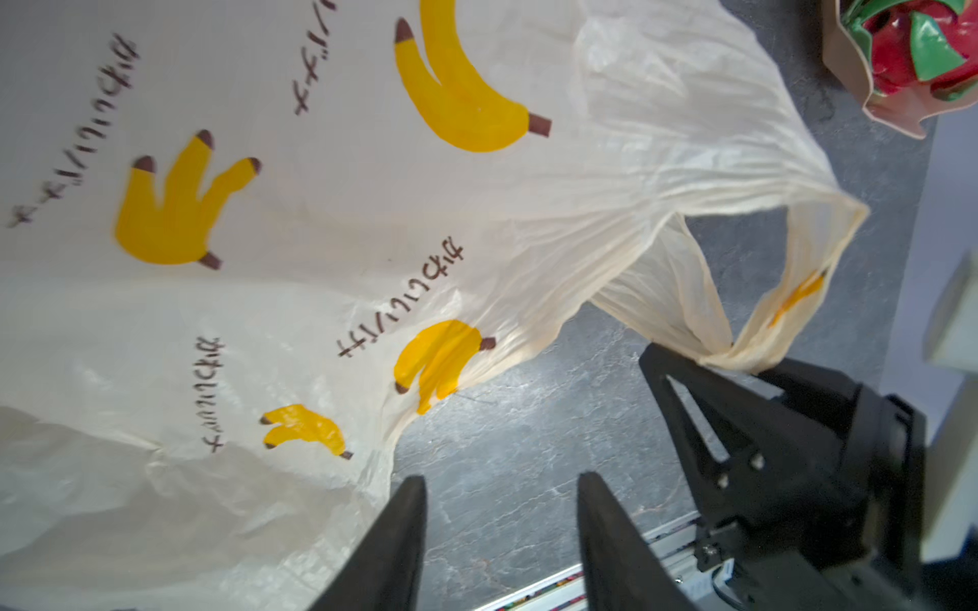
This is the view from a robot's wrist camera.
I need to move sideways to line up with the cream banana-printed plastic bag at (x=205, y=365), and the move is 5.6in to the left.
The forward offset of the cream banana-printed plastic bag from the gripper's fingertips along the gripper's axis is 3.2in.
